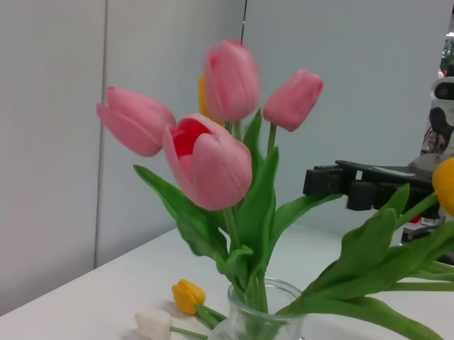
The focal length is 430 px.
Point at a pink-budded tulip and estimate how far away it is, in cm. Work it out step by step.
Location: (136, 118)
Endpoints: (120, 141), (147, 96)
Size in the image = √((147 - 120)² + (141 - 96)²) = 52 px
Actual size ≈ 3.0 cm
Depth = focal length · actual size / size in the image = 430 · 3.0 / 52 = 24.8 cm
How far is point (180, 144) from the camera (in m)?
0.181
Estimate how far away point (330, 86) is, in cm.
96.0
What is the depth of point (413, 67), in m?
0.874
